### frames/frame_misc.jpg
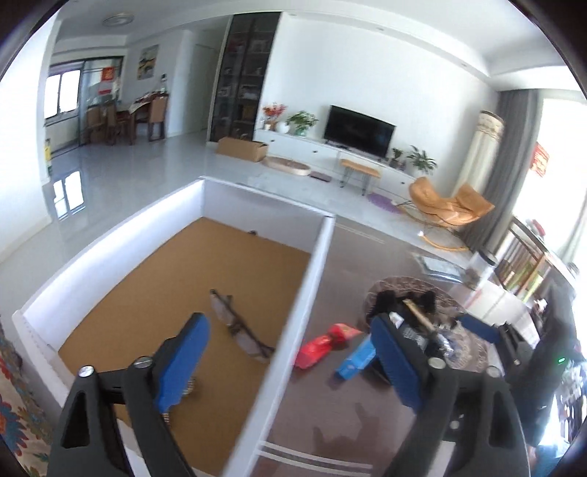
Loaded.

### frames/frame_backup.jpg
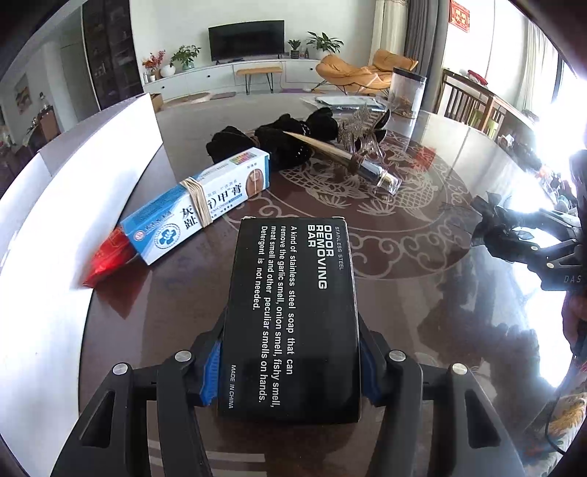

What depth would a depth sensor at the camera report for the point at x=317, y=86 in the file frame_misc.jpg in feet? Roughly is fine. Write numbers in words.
eight feet
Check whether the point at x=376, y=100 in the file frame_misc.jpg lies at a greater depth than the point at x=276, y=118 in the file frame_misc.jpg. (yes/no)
no
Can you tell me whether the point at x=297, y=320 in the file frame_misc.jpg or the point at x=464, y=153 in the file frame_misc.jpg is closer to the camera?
the point at x=297, y=320 in the file frame_misc.jpg
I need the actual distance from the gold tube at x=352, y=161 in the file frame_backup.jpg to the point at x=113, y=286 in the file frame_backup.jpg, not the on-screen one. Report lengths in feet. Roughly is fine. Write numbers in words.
one foot
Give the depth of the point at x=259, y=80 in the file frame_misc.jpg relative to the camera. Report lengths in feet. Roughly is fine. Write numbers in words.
eight feet
